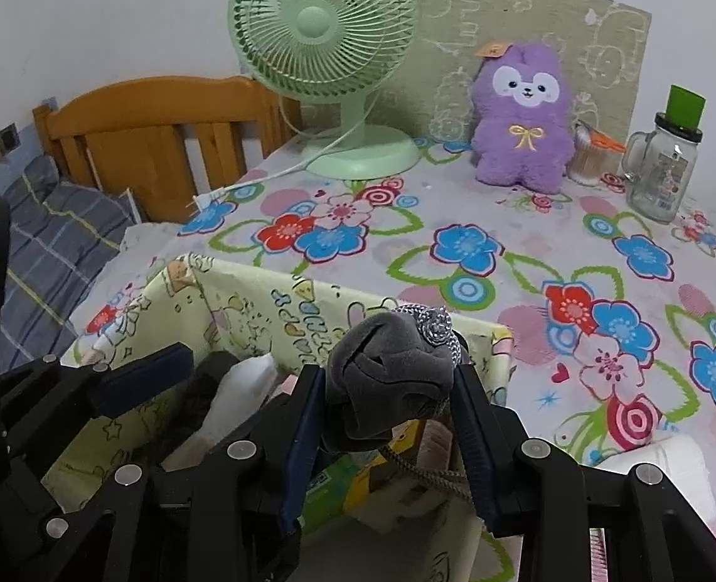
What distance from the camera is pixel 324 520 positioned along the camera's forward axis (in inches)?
6.53

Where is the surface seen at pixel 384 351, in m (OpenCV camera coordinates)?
(0.007, 0.016, 0.103)

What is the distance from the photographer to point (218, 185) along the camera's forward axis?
772 mm

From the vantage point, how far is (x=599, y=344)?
27.1 cm

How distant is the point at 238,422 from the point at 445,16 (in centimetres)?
57.7

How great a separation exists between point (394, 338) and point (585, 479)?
0.061 metres

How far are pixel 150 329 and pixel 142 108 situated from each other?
73.2 centimetres

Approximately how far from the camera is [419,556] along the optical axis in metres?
0.168

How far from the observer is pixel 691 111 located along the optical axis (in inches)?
11.82

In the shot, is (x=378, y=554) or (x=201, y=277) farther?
(x=201, y=277)

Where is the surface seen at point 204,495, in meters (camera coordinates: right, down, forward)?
(-0.031, 0.041, 0.065)

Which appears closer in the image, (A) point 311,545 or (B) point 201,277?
(A) point 311,545

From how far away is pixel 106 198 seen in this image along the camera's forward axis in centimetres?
82.0

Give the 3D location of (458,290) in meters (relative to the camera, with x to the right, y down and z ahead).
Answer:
(0.087, 0.000, 0.328)

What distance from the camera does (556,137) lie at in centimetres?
41.7

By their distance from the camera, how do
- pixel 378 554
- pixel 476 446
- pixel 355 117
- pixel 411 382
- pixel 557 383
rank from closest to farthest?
pixel 476 446, pixel 411 382, pixel 378 554, pixel 557 383, pixel 355 117

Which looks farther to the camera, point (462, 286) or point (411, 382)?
point (462, 286)

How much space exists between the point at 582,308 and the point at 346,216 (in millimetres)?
262

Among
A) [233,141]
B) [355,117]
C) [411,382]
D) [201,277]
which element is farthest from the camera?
[233,141]

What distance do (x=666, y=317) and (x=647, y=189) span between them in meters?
0.210

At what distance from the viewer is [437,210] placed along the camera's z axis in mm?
425

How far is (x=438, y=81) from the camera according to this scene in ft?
1.743

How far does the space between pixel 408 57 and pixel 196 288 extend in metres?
0.498
